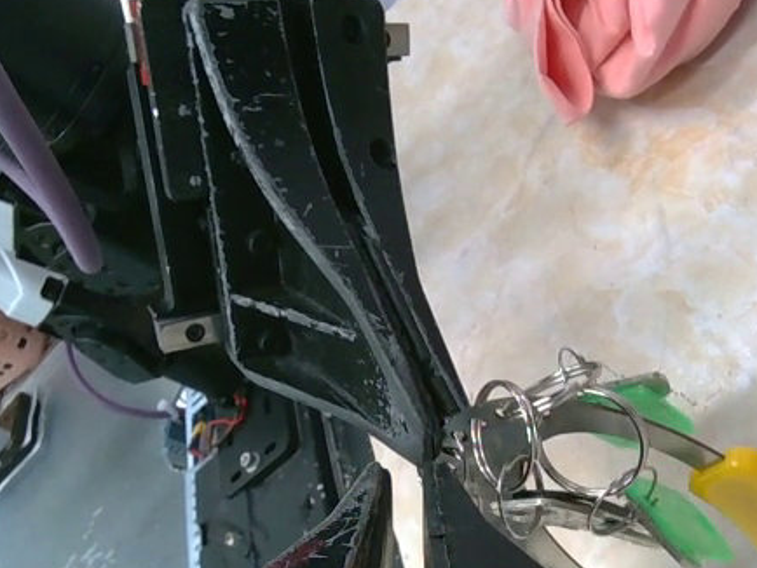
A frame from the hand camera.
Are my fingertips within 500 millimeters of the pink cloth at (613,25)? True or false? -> True
